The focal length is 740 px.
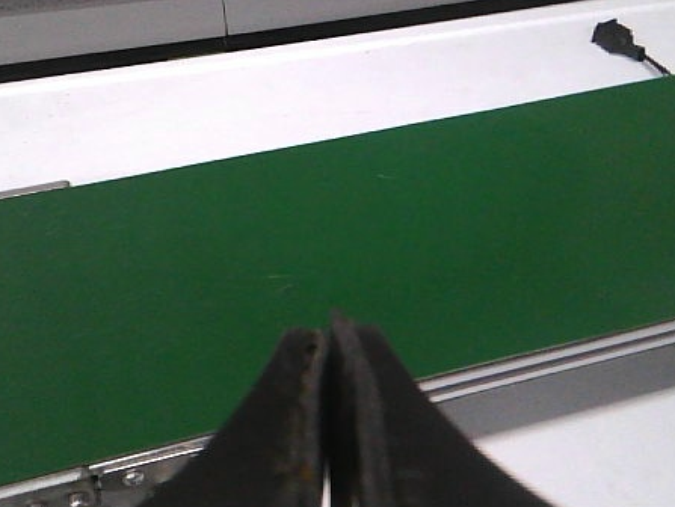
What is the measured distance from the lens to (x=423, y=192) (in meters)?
0.374

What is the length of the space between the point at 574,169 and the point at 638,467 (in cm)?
14.6

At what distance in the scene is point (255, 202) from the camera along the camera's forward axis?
0.368 metres

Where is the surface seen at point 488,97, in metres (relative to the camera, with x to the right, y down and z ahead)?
(0.108, -0.112, 0.525)

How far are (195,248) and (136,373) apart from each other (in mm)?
68

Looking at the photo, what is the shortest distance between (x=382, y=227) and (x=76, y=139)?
244 millimetres

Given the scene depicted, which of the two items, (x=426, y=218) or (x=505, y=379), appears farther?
(x=426, y=218)

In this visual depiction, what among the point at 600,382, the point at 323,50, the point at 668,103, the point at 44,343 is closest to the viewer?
the point at 44,343

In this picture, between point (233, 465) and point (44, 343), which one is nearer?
point (233, 465)

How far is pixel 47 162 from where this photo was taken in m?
0.476

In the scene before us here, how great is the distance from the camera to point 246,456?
7.9 centimetres

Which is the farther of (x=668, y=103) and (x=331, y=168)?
(x=668, y=103)

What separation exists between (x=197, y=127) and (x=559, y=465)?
1.009ft

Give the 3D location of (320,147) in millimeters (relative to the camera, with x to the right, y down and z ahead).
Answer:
(-9, -57, 393)

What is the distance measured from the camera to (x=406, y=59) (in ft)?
1.808

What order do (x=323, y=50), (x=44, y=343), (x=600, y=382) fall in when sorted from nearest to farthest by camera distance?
(x=44, y=343) < (x=600, y=382) < (x=323, y=50)

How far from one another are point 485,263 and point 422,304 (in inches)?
1.52

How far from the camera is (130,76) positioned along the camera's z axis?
0.533 metres

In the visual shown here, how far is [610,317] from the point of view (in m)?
0.329

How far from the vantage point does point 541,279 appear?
34.1cm

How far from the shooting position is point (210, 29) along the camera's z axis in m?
0.541

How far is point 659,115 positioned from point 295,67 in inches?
10.07

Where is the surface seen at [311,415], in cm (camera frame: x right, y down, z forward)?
(-0.3, 1.9, 9.0)
